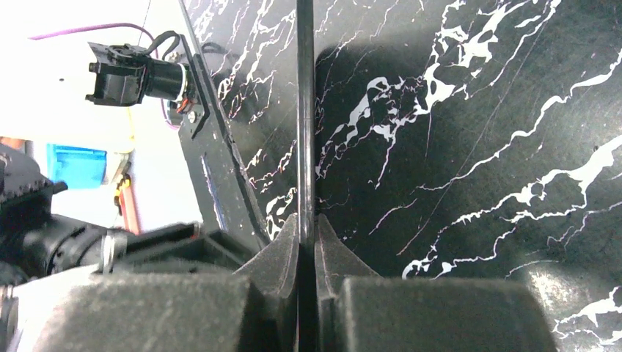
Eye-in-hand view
Q: Which is nearer in depth, point (520,254) or point (366,236)?
A: point (520,254)
Q: Depth reading at point (551,233)?
A: 6.9 inches
Q: Depth-wise, which is further back, point (93,214) or point (287,117)?
A: point (93,214)
Q: Is point (452,229) nearer the camera than point (227,229), or is it the reverse?
A: point (452,229)
Q: What is the true 3D distance from point (227,229) to point (287,117)?
A: 7.6 inches
